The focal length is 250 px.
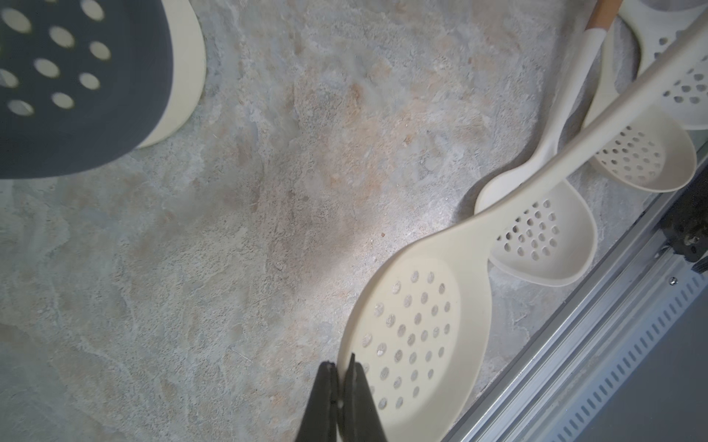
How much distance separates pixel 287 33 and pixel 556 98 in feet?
0.876

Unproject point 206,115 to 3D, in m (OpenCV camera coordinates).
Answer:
(-0.112, -0.089, 0.201)

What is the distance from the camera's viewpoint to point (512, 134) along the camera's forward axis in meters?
0.256

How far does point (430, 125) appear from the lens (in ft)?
0.783

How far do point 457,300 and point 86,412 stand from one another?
1.024 feet

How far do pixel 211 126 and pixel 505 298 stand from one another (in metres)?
0.334

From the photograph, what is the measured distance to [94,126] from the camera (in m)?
0.111

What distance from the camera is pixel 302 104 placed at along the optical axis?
0.214 m

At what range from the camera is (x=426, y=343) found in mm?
127

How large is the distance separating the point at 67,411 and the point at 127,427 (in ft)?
0.157

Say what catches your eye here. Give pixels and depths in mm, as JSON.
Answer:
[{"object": "cream skimmer", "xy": [413, 337], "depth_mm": 121}]

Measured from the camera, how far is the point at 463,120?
24.4 centimetres

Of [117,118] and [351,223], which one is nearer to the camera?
[117,118]

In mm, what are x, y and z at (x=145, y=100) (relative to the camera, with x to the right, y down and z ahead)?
(-91, -57, 114)

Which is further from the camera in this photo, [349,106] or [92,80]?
[349,106]

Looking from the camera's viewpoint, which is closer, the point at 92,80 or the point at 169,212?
the point at 92,80

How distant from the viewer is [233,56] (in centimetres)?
20.0

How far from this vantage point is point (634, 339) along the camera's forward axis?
31.0 centimetres
